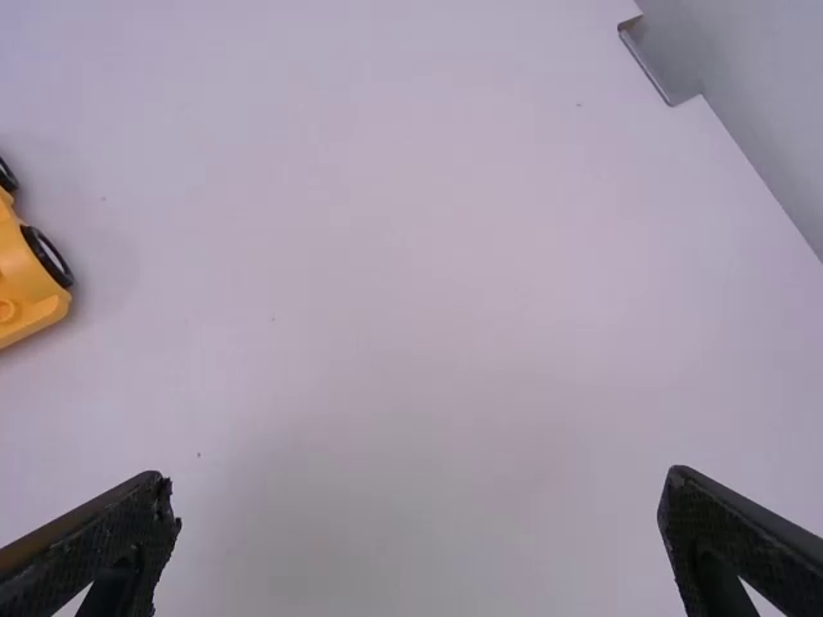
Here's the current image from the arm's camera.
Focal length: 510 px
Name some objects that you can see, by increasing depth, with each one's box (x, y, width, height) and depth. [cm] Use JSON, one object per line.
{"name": "yellow toy car", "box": [0, 158, 73, 190], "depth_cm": 18.2}
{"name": "metal bracket", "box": [617, 15, 85, 92], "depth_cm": 32.6}

